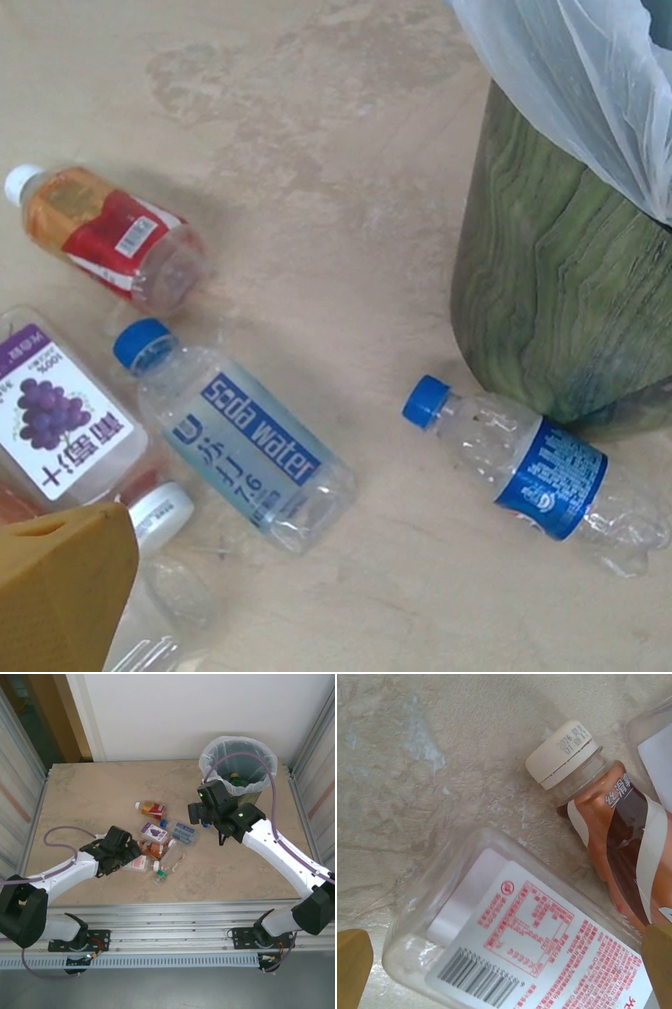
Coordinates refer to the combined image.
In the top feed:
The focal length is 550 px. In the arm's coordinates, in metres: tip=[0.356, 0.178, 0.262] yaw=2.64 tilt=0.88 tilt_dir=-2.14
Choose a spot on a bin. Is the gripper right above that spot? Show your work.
Bin: pixel (563, 294)
Spot straight below the gripper: (376, 560)
Error right in the picture ~ 0.063 m
Error up in the picture ~ 0.089 m
Picture right, in the arm's axes = (cos(yaw), sin(yaw)) = (cos(2.64), sin(2.64)) = (-0.877, 0.481)
Picture up, in the arm's axes = (-sin(yaw), cos(yaw)) = (-0.481, -0.877)
Move = error right * picture right + error up * picture up = 0.063 * (-0.877, 0.481) + 0.089 * (-0.481, -0.877) = (-0.098, -0.048) m
Target = tip + move = (0.356, 0.178) + (-0.098, -0.048) = (0.258, 0.130) m
Distance to move = sqrt((-0.098)**2 + (-0.048)**2) = 0.109 m
Lined up (within 0.02 m)? 0.109 >= 0.02, so no
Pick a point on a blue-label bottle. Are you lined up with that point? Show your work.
Blue-label bottle: pixel (542, 477)
Spot straight below the gripper: (376, 560)
Error right in the picture ~ 0.085 m
Error up in the picture ~ 0.040 m
Picture right, in the arm's axes = (cos(yaw), sin(yaw)) = (cos(2.64), sin(2.64)) = (-0.877, 0.481)
Picture up, in the arm's axes = (-sin(yaw), cos(yaw)) = (-0.481, -0.877)
Move = error right * picture right + error up * picture up = 0.085 * (-0.877, 0.481) + 0.040 * (-0.481, -0.877) = (-0.094, 0.006) m
Target = tip + move = (0.356, 0.178) + (-0.094, 0.006) = (0.262, 0.184) m
Distance to move = sqrt((-0.094)**2 + 0.006**2) = 0.094 m
Lined up (within 0.02 m)? 0.094 >= 0.02, so no
